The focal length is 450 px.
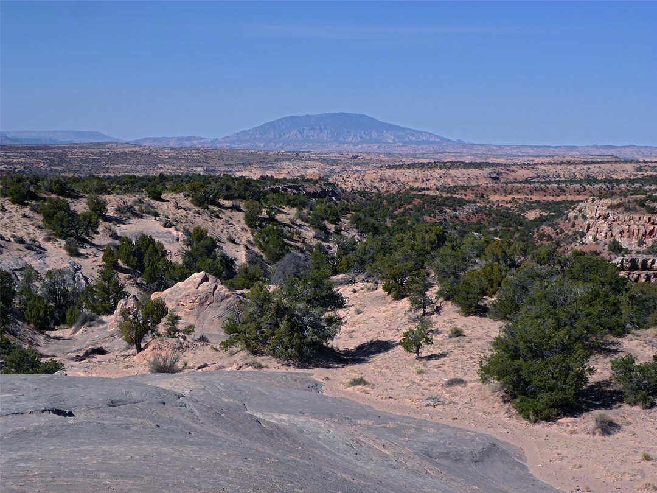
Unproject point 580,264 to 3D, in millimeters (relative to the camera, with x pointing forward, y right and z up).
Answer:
(24219, 13605, -971)

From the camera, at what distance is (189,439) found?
8.38 metres

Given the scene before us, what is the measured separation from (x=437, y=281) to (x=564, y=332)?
12840 mm

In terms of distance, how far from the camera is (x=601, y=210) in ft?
164

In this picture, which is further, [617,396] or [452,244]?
[452,244]

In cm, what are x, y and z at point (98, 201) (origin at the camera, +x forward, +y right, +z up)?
(3903, -2002, 390)

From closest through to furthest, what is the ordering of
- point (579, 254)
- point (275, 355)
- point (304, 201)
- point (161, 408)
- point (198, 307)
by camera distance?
point (161, 408)
point (275, 355)
point (198, 307)
point (579, 254)
point (304, 201)

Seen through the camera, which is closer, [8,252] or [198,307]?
[198,307]

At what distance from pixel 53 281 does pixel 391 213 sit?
52.7 m

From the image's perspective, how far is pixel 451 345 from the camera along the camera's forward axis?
61.1 ft

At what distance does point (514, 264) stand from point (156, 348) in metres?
22.7

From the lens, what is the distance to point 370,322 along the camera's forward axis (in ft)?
77.3

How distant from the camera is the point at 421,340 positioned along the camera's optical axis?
1872 cm

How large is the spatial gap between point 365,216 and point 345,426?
1958 inches

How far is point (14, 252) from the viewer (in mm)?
29016

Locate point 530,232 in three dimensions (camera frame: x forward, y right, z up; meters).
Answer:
(57.91, 26.16, 1.77)

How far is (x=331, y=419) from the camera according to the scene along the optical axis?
39.6ft

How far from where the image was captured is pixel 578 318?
1664 centimetres

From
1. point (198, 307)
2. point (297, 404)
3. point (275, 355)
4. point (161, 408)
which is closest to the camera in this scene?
point (161, 408)

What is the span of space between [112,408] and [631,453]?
11819 mm

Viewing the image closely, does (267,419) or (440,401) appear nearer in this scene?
(267,419)

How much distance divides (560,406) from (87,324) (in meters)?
20.5

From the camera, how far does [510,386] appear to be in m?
13.7
